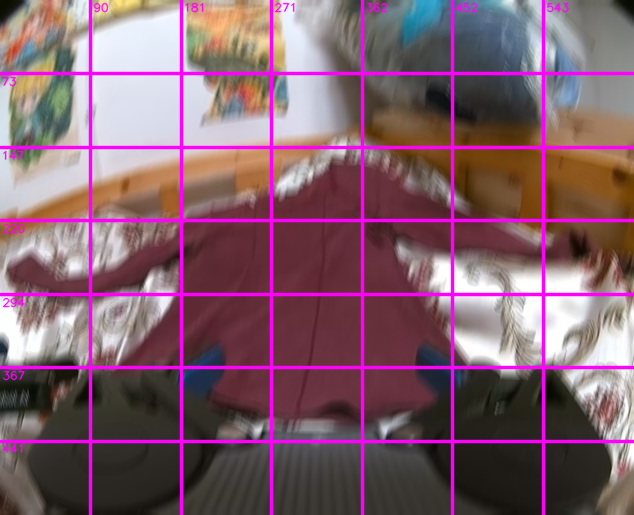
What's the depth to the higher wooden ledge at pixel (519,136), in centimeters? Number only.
30.8
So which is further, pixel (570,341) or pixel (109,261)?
pixel (109,261)
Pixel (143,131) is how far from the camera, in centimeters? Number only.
64.6
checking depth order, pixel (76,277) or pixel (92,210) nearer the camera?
pixel (76,277)
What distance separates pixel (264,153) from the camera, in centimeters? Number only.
67.9
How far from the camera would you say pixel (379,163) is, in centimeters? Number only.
54.3
